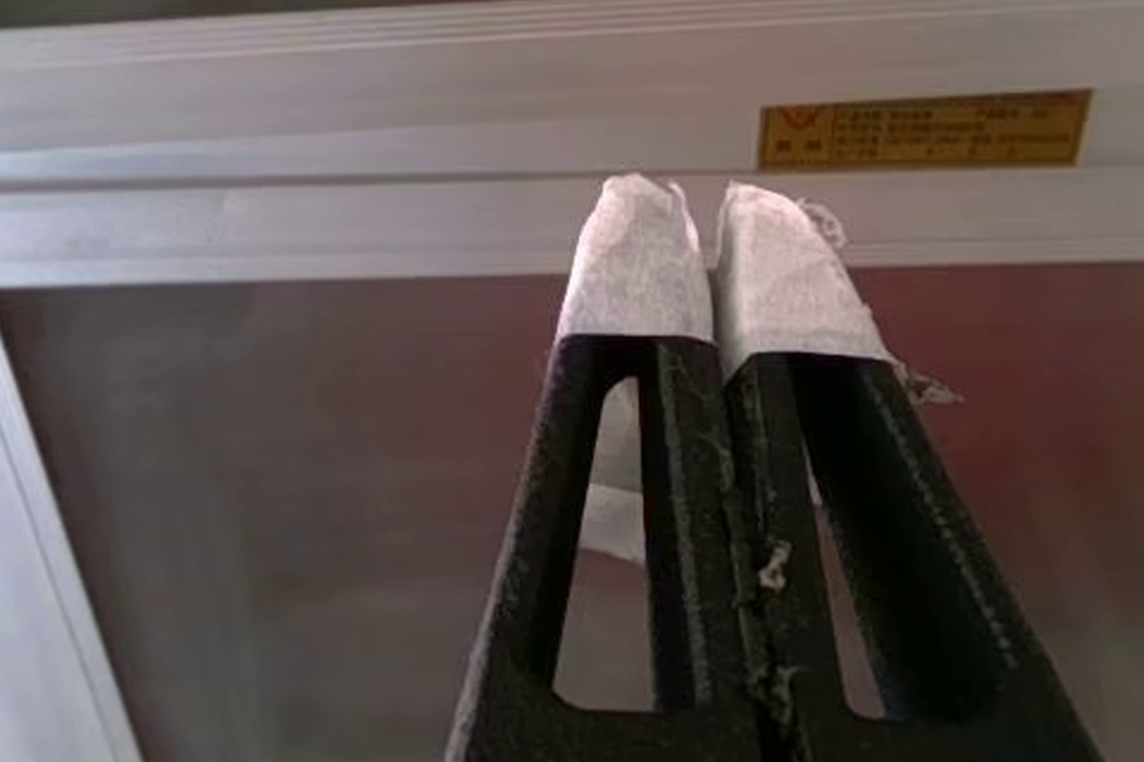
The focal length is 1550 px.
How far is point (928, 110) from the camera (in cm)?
42.0
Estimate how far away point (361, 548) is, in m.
0.54
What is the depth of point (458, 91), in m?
0.42
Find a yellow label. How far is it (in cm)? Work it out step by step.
Pixel: (923, 129)
Edge pixels: (758, 136), (1084, 128)
Apparent size = √((1084 - 758)² + (136 - 128)²) = 326 px
Physical size ≈ 9.0 cm
Depth = focal length × physical size / apparent size = 1550 × 9.0 / 326 = 42.8 cm
